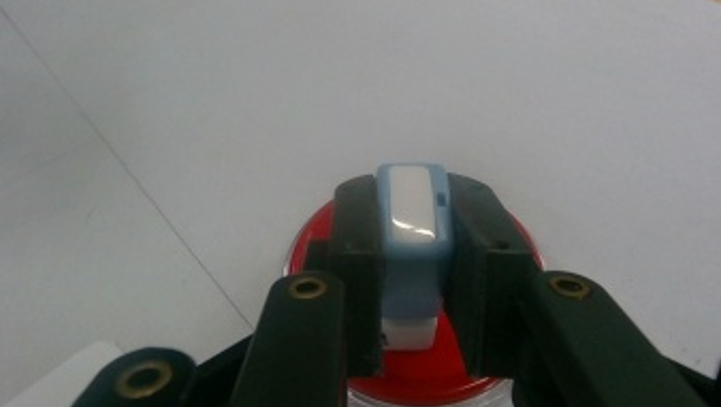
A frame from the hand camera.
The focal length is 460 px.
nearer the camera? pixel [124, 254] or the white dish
No white dish in view, so I can't say.
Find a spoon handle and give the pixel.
I can't answer that: there isn't a spoon handle in the photo.
